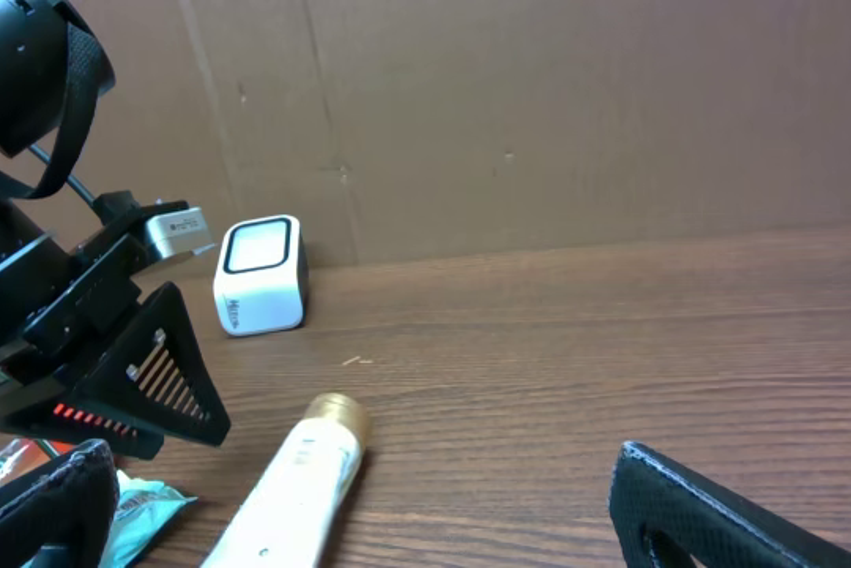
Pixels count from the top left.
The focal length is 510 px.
Prompt: What's the approach distance from the fingertips to the tube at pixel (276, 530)? Give it in millimetres. Roughly is fine. Leave out the unit.
Response: 118

Prompt: What's the approach distance from the fingertips to the gold cap? Give it in millimetres. Roughly is fine. Leave out the unit.
Response: 202

Prompt: What's the approach distance from the fingertips to the white barcode scanner? Give it in millimetres. Roughly is fine. Leave out the unit.
Response: 406

